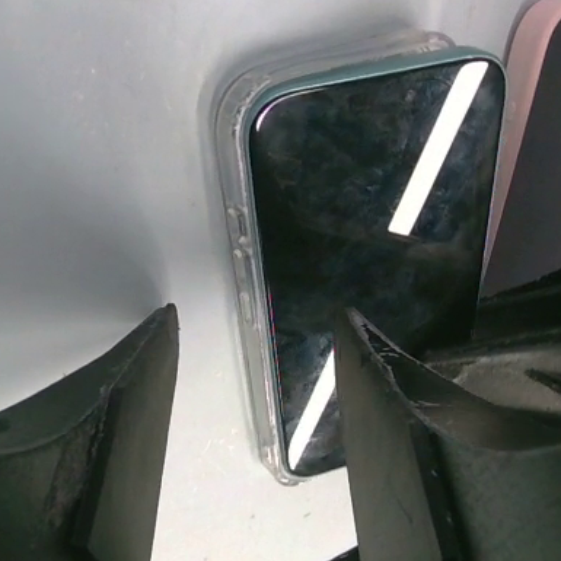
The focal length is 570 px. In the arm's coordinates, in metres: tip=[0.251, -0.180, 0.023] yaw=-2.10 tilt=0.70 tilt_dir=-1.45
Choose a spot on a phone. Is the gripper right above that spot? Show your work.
Phone: pixel (360, 152)
Where the gripper would land: (222, 294)
Offset right in the image ≈ 0.032 m
Offset up in the image ≈ 0.040 m
Image right, in the arm's axes = (cos(yaw), sin(yaw)) = (cos(-2.10), sin(-2.10)) = (-0.505, -0.863)
Image up, in the arm's axes = (-sin(yaw), cos(yaw)) = (0.863, -0.505)
Move = offset right * image right + offset up * image up = 0.032 * (-0.505, -0.863) + 0.040 * (0.863, -0.505) = (0.018, -0.048) m
New position = tip + move = (0.251, -0.180) + (0.018, -0.048) = (0.269, -0.228) m
Length of the move = sqrt(0.018^2 + (-0.048)^2) = 0.051 m
Lined up (within 0.02 m)? 0.051 >= 0.02, so no
